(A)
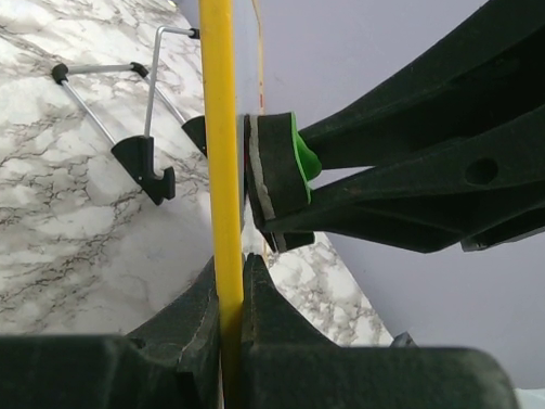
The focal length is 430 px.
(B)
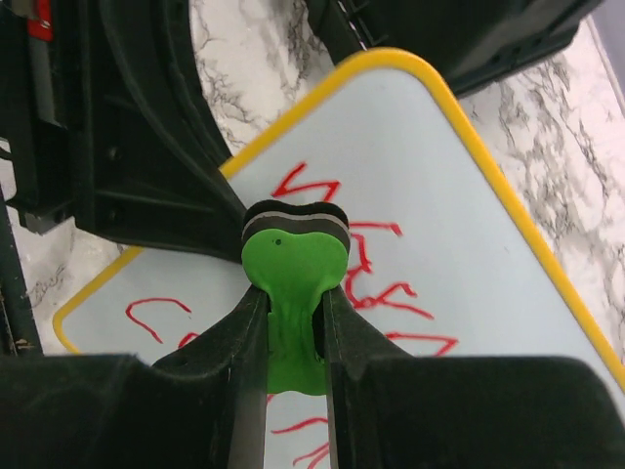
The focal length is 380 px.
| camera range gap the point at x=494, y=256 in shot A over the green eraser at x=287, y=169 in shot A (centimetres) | 50.3 |
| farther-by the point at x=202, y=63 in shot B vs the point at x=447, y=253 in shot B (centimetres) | 21.2 |
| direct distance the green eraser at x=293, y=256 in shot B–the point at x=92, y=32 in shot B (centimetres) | 10.0 |
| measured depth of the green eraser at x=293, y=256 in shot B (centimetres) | 12.2 |
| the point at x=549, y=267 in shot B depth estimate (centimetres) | 16.6 |
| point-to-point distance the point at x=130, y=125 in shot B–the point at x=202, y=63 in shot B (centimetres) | 26.5 |
